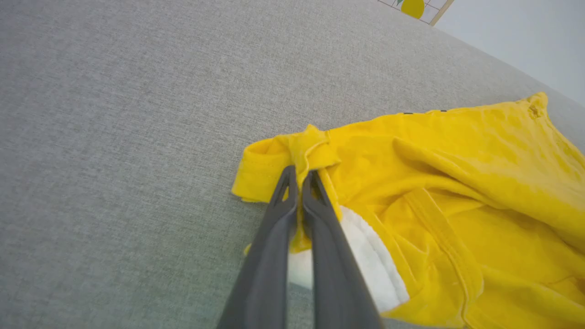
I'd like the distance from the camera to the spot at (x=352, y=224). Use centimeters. Approximately 11.7 centimeters.
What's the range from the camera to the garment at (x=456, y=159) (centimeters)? Approximately 15.5 centimeters.
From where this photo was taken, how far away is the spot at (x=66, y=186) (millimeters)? Approximately 109 millimeters.
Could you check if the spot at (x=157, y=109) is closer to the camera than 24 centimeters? Yep.
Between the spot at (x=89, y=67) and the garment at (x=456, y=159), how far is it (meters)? Approximately 0.256 meters.
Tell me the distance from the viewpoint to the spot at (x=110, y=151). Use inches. Approximately 4.8 inches.
